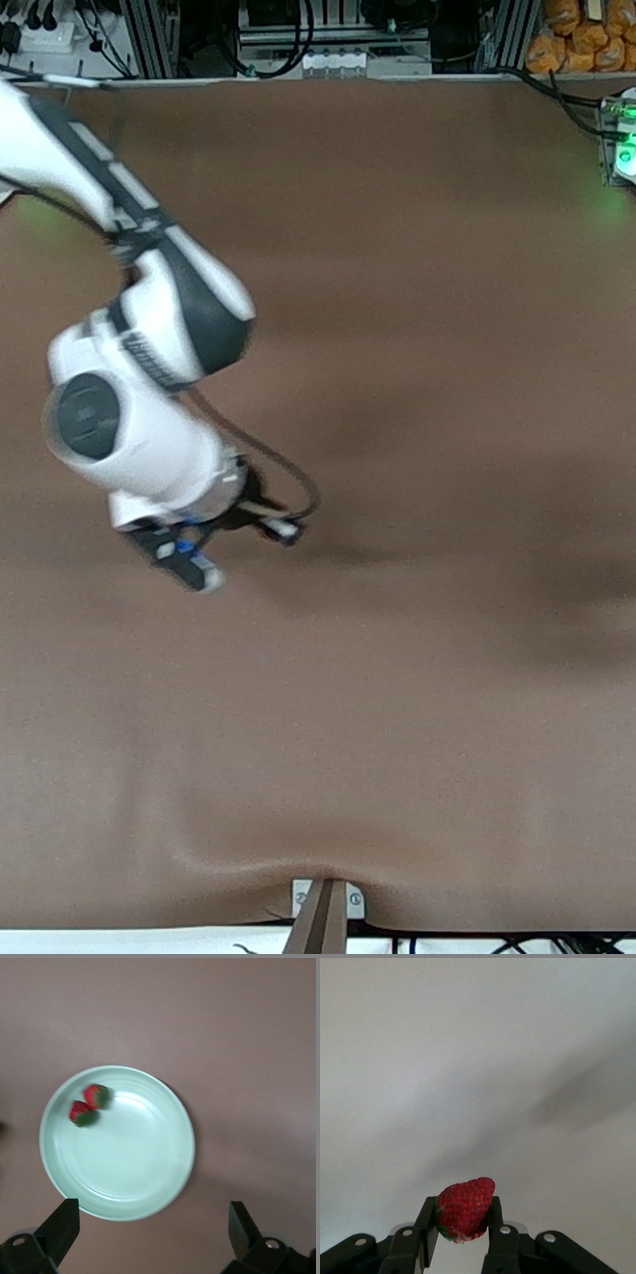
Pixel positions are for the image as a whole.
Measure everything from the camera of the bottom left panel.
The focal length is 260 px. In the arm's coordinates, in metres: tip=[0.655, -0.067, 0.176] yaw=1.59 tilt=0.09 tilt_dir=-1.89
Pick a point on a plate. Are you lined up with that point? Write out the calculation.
Plate: pixel (148, 1181)
Where the gripper would land: (173, 1158)
Gap right in the picture ≈ -0.035 m
Gap up in the picture ≈ -0.032 m
Picture right, in the arm's axes = (cos(yaw), sin(yaw)) = (cos(1.59), sin(1.59)) = (-0.019, 1.000)
Picture up, in the arm's axes = (-sin(yaw), cos(yaw)) = (-1.000, -0.019)
Move = gap right × picture right + gap up × picture up = -0.035 × (-0.019, 1.000) + (-0.032) × (-1.000, -0.019) = (0.033, -0.034) m
New position = tip + move = (0.655, -0.067) + (0.033, -0.034) = (0.688, -0.101) m
Length of the move = √(0.033² + (-0.034)²) = 0.047 m
Lined up (within 0.02 m)? 0.047 ≥ 0.02, so no
